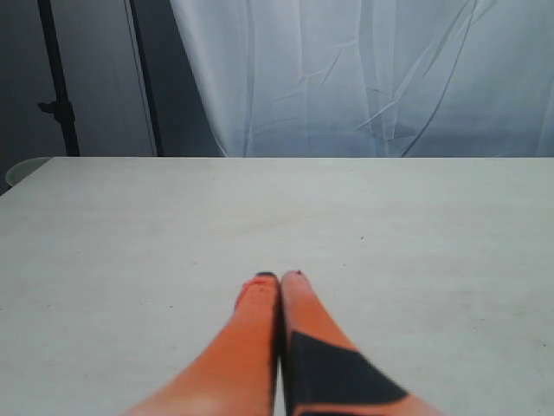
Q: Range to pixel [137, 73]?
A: 104.5 cm
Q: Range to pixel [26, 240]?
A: 50.7 cm
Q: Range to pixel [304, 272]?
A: 44.0 cm
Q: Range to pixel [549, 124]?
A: 74.6 cm
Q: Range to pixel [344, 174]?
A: 64.6 cm
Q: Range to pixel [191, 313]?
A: 39.2 cm
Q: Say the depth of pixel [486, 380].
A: 32.1 cm
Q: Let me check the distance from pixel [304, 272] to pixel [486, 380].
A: 18.4 cm
